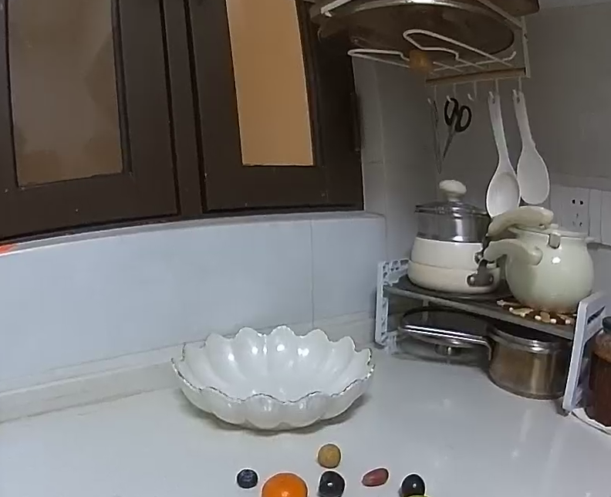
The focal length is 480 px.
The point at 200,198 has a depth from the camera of thirty-two inches.
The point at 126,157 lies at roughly twenty-nine inches from the camera.
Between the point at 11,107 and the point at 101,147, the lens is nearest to the point at 11,107.
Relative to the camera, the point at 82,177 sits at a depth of twenty-seven inches.
